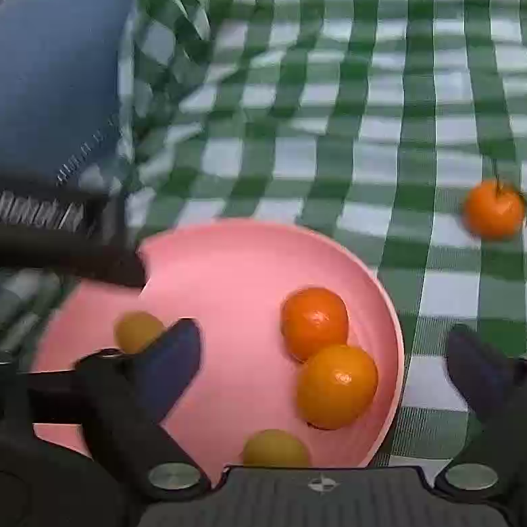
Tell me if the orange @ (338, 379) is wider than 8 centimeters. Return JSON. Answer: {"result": false}
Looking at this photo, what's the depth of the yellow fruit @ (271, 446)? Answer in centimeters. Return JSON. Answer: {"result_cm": 19.8}
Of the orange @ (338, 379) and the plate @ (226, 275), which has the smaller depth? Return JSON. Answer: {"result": "orange"}
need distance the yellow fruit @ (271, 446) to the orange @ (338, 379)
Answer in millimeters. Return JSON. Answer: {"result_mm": 42}
